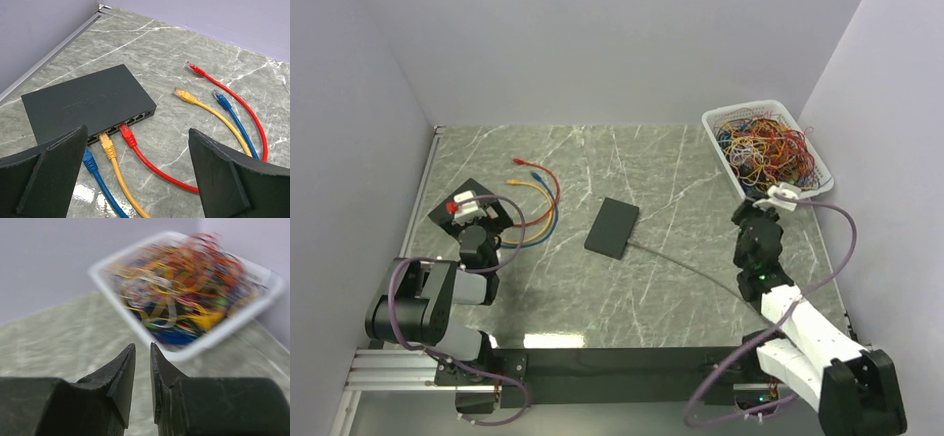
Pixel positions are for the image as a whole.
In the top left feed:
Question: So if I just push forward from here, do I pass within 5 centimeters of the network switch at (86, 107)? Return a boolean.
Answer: false

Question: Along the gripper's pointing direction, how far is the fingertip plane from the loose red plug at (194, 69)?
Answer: 0.198 meters ahead.

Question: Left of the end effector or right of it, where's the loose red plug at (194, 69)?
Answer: Right, judging by the image.

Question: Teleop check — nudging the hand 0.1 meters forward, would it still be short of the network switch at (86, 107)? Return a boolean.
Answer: false

